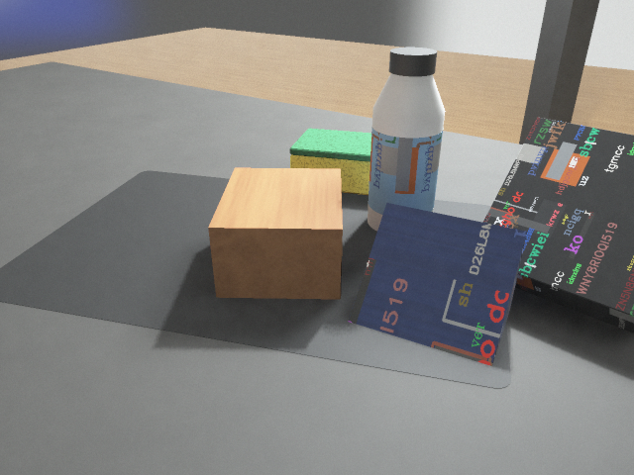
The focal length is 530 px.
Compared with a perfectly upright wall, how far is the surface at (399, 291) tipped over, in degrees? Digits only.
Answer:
45
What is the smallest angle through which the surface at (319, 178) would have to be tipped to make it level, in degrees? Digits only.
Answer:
0
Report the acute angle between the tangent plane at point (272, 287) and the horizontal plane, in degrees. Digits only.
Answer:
90
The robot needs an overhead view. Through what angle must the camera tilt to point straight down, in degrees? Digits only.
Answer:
61
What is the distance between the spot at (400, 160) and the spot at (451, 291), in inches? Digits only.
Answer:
4
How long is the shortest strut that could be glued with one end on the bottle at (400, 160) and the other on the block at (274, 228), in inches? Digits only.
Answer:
1
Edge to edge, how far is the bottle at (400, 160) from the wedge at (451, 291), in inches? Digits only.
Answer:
2
